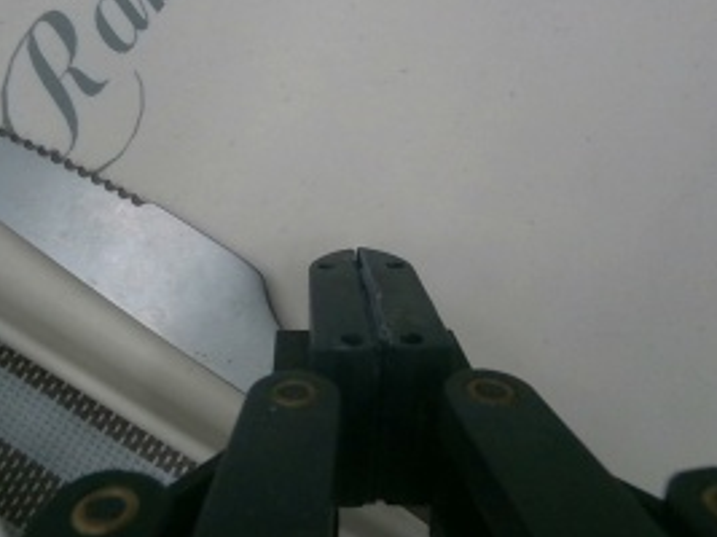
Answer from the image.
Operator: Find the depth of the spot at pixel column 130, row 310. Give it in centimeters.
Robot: ~10.7 cm
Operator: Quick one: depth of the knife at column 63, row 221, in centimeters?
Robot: ~10.8 cm
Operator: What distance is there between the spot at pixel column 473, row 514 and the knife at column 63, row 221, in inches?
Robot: ~3.5 in
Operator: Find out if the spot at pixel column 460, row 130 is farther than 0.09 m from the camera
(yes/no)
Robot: yes
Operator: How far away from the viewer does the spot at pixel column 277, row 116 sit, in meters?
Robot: ~0.120 m
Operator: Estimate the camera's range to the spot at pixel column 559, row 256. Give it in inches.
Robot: ~4.9 in
